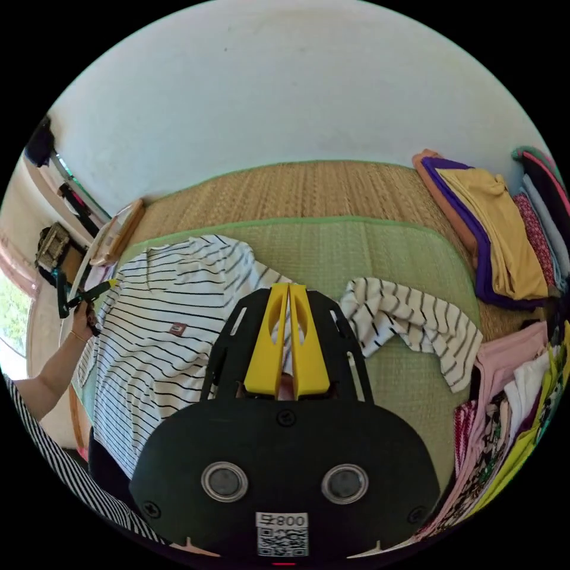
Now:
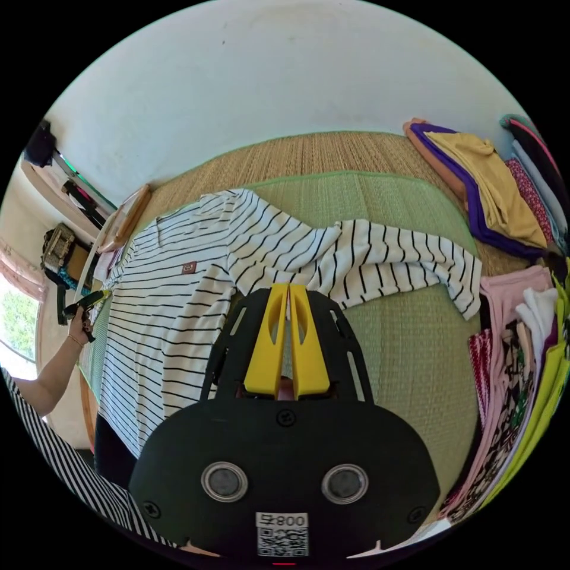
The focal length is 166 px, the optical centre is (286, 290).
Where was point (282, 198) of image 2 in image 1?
[280, 247]
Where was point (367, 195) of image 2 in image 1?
[373, 251]
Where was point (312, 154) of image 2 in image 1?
[314, 189]
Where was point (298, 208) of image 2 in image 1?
[298, 261]
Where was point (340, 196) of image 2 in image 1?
[344, 252]
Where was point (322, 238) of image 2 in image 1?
hidden
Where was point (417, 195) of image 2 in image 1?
[425, 249]
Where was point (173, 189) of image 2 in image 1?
[165, 209]
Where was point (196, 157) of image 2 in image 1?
[191, 176]
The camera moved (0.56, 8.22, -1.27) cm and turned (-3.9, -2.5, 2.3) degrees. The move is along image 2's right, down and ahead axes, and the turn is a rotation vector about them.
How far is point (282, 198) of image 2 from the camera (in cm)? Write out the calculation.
Match in image 1: (280, 247)
Lens distortion: too large to triangulate
Estimated depth ≈ 29.5 cm
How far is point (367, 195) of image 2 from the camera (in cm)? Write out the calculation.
Match in image 1: (373, 251)
Lens distortion: too large to triangulate
Estimated depth ≈ 24.6 cm
